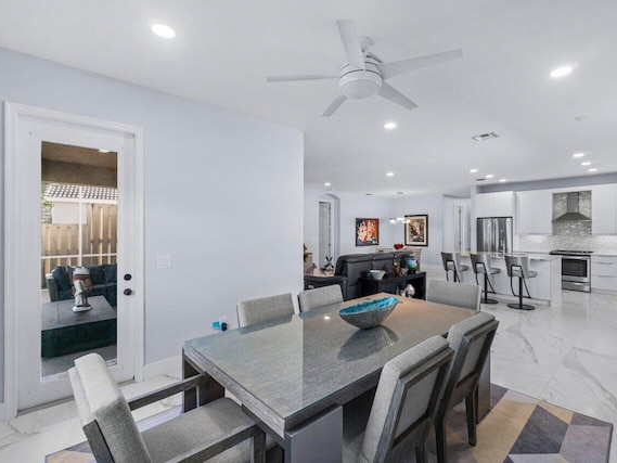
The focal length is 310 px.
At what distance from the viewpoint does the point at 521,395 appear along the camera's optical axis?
99.7 inches

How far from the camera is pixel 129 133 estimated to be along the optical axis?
285cm

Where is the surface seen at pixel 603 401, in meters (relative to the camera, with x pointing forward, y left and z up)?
(2.41, -2.37, -1.37)

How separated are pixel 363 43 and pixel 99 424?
2.34 meters

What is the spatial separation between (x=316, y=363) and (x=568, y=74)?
295 centimetres

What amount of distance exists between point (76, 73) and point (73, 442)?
268cm

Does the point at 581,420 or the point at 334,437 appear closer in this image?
the point at 334,437

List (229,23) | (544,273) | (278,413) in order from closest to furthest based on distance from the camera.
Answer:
1. (278,413)
2. (229,23)
3. (544,273)

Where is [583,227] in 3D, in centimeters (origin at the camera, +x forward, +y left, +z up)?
(701, -643, 10)

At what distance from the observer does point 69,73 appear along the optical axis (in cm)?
255

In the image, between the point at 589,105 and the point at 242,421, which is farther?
the point at 589,105

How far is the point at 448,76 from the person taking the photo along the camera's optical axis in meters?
2.53

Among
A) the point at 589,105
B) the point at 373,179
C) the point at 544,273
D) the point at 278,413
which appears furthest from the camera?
the point at 373,179

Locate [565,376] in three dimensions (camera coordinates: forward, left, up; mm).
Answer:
(2830, -2416, -1363)

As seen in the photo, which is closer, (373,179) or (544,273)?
(544,273)

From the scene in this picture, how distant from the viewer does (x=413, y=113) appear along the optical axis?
3.36 m

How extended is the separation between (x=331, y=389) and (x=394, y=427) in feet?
0.88

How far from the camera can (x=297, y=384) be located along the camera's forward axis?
1.27m

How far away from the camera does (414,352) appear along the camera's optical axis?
4.05ft

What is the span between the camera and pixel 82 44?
88.8 inches

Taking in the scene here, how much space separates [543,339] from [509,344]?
1.73 feet

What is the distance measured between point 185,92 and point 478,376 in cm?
327

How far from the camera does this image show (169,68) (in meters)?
2.54
